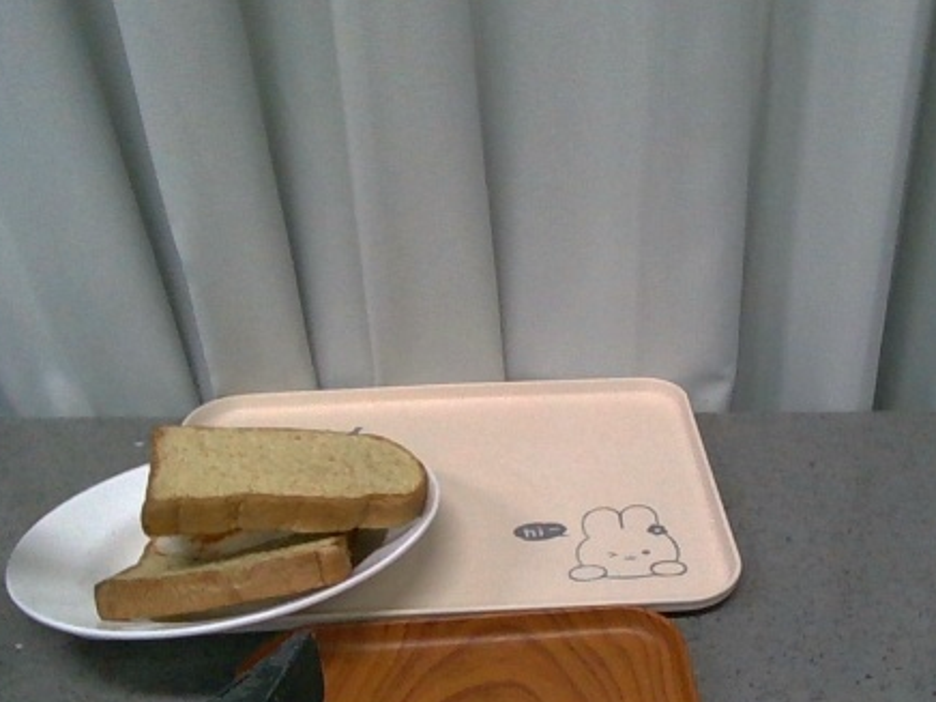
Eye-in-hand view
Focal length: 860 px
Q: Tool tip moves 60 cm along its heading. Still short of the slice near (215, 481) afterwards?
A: no
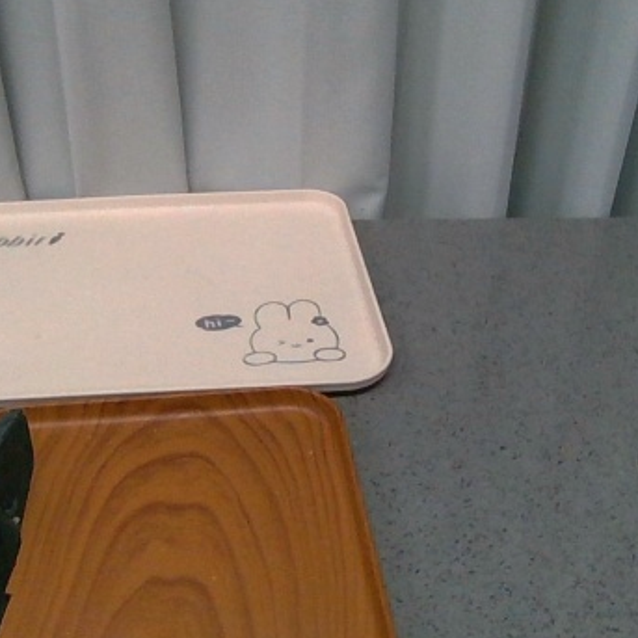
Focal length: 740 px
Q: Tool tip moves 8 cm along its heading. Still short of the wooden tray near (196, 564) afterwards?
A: yes
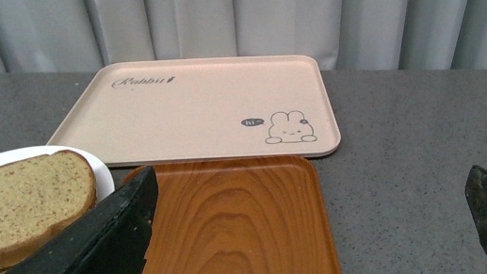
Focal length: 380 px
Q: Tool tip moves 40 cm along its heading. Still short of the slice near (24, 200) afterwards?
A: no
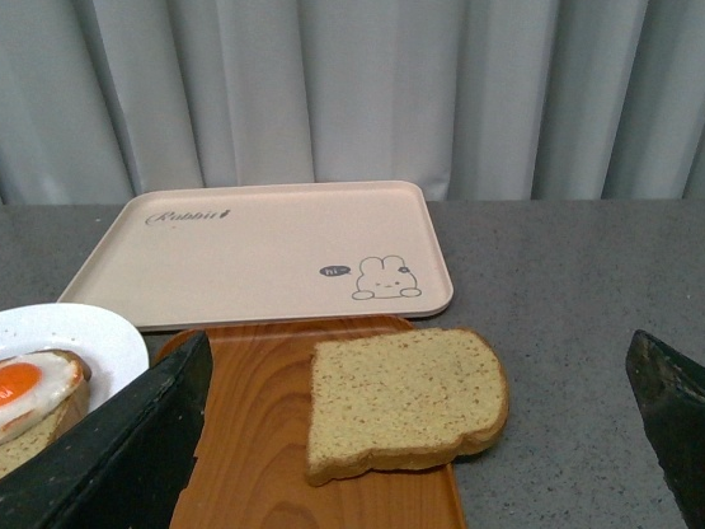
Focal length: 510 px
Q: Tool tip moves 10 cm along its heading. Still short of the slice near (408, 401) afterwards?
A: yes
